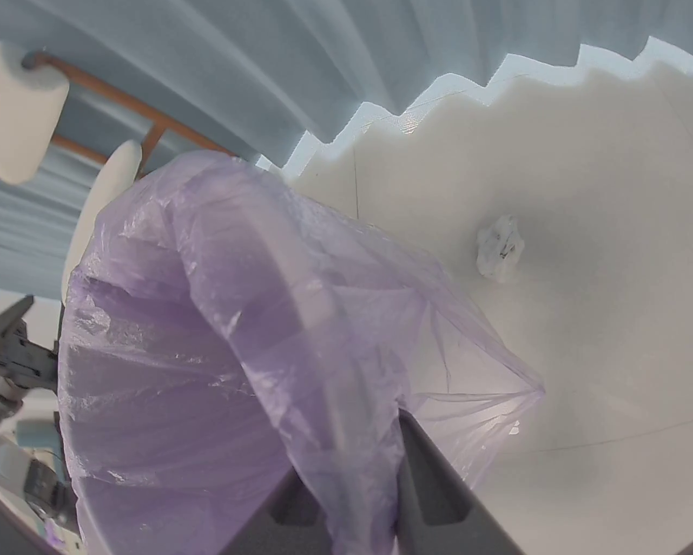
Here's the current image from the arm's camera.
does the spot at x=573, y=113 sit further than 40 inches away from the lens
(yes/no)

No

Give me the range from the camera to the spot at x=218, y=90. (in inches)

21.9

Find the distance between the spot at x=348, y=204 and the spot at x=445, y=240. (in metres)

0.266

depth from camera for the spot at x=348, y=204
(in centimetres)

68.6

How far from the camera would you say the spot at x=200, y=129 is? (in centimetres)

61.6

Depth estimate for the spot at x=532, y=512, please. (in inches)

13.1

